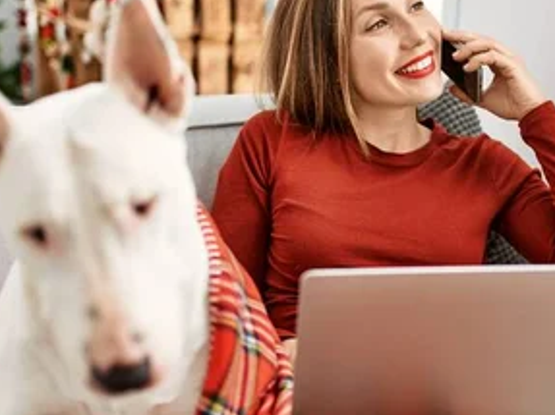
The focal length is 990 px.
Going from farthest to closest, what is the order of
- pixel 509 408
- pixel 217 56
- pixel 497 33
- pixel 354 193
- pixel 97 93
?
pixel 217 56
pixel 497 33
pixel 354 193
pixel 509 408
pixel 97 93

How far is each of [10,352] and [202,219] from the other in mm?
252

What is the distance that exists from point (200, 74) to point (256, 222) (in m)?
2.49

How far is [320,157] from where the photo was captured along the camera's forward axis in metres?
1.53

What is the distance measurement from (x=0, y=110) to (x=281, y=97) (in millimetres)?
827

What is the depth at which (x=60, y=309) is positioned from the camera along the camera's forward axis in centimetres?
82

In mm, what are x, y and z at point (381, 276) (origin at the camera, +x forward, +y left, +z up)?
(961, -102, -68)

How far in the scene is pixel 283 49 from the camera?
162 cm

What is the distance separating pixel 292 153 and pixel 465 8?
787 millimetres

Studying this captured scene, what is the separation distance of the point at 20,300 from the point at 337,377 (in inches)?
12.9

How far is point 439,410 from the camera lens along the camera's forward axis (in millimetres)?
1087

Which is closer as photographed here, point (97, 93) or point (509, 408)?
point (97, 93)

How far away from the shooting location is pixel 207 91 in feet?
12.9

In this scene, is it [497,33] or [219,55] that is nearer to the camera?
[497,33]

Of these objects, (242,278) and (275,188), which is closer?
(242,278)

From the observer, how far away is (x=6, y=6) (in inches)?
208

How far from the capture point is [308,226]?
57.8 inches

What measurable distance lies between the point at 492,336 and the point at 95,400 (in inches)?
16.0

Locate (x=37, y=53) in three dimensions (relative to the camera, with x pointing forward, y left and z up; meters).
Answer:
(4.87, 1.13, 0.73)

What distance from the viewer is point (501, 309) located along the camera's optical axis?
1005mm

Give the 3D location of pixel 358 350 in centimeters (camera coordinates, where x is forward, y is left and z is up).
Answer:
(101, -8, -15)

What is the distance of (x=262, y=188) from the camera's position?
152cm

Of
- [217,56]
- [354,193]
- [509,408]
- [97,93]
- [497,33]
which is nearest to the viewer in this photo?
[97,93]
